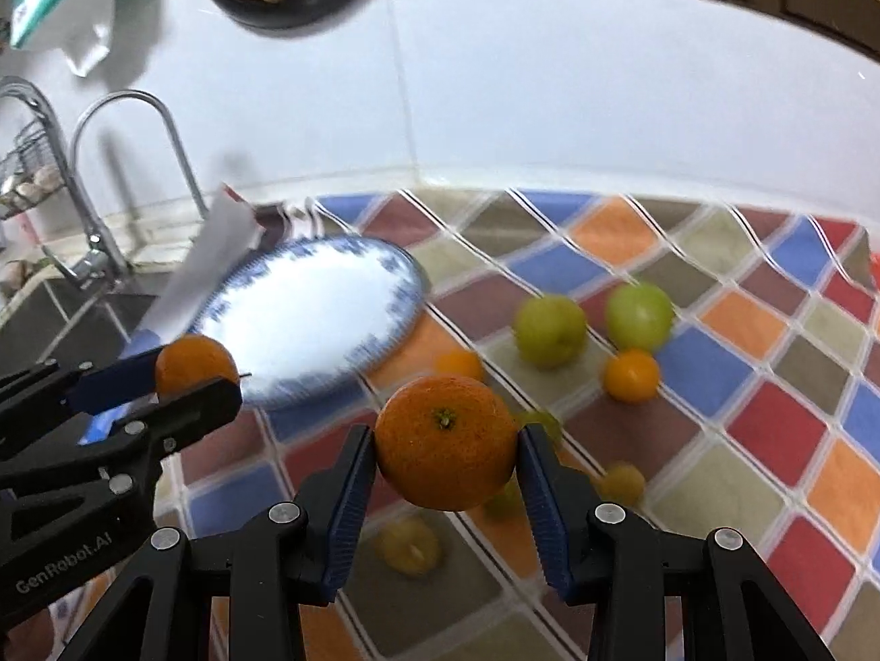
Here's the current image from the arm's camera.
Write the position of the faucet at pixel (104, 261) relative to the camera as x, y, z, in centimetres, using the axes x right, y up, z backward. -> -51.9, 9.2, -46.9
